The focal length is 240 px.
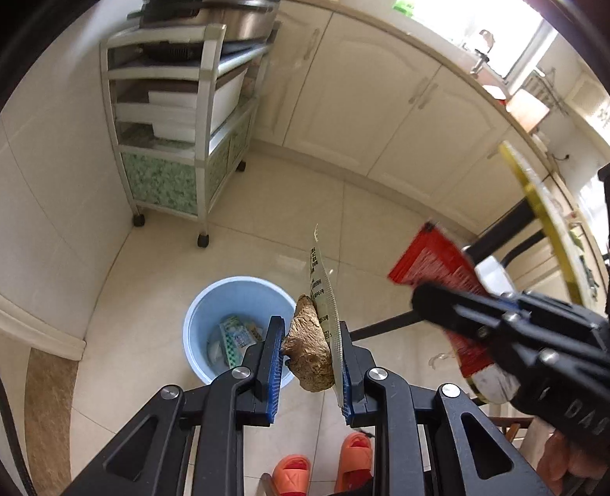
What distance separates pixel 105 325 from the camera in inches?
23.61

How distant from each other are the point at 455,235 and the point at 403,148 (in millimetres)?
721

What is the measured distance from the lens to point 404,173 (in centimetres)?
116.9

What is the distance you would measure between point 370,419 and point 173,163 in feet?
2.69

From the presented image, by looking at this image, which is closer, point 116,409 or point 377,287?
point 116,409

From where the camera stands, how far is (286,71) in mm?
843

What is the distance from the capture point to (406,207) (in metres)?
1.34

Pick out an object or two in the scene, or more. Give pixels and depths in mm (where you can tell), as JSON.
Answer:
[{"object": "red wrapper", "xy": [442, 274]}, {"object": "orange slippers", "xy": [355, 458]}, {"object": "blue bin", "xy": [238, 329], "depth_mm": 667}]

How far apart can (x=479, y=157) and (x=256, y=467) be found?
1.55m

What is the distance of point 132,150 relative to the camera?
597mm

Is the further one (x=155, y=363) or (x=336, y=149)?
(x=336, y=149)

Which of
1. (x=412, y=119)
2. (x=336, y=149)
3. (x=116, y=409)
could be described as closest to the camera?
(x=116, y=409)

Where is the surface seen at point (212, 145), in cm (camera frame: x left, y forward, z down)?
(27.6, 67.3, -31.1)

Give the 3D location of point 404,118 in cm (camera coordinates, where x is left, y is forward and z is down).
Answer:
(-42.2, 92.5, -56.8)

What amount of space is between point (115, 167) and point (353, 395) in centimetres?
82.9

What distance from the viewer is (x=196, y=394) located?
70 millimetres

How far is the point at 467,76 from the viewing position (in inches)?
26.54

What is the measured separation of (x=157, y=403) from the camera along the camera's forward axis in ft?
0.19
